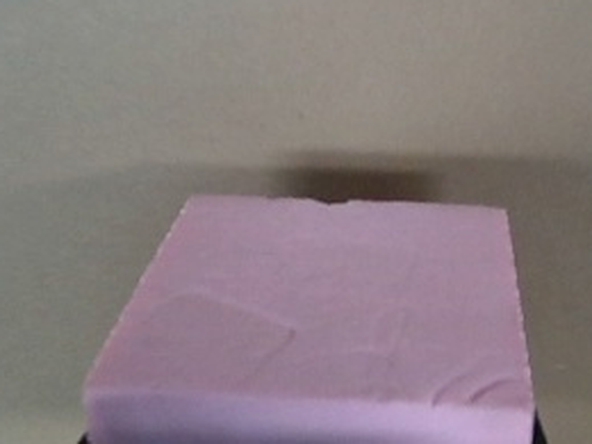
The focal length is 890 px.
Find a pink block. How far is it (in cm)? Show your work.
Location: (310, 410)
Edge pixels: (89, 432), (529, 432)
Apparent span = 529 - 89 = 440 px
True span: about 6.3 cm
Depth = focal length * true span / apparent span = 890 * 6.3 / 440 = 12.7 cm
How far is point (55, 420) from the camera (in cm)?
23.4
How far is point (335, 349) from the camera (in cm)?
13.6
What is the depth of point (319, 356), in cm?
13.4
